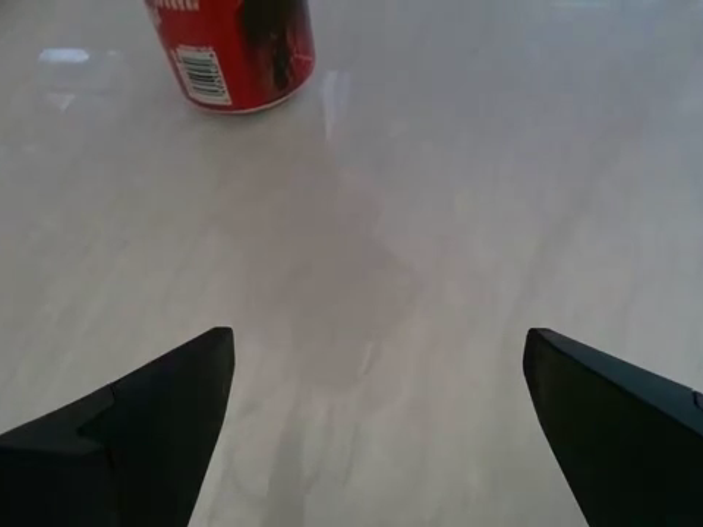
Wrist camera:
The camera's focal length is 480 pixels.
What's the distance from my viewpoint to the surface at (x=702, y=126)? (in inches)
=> It's roughly 7.9 in from the lens.
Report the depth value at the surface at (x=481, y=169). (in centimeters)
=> The camera is 19.5 cm from the surface at (x=481, y=169).
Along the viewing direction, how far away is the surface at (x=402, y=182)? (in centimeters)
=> Close to 19.4 cm.
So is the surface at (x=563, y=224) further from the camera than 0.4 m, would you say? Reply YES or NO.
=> NO
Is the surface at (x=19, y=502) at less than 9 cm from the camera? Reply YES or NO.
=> YES
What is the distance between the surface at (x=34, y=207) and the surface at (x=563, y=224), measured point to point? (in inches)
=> It comes to 8.5 in.
